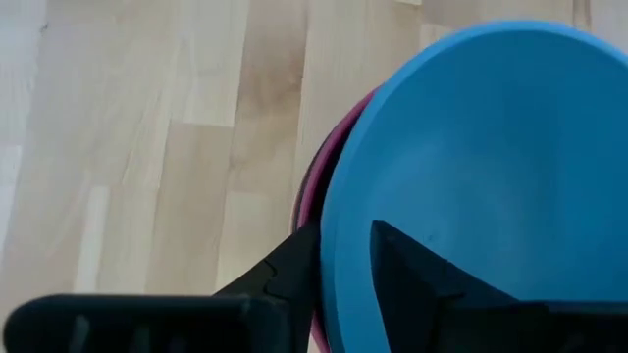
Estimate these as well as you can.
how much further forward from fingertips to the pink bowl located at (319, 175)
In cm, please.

1.3 cm.

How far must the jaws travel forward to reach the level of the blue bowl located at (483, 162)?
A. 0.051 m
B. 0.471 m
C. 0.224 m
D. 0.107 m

A

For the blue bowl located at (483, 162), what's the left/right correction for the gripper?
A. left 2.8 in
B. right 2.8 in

B

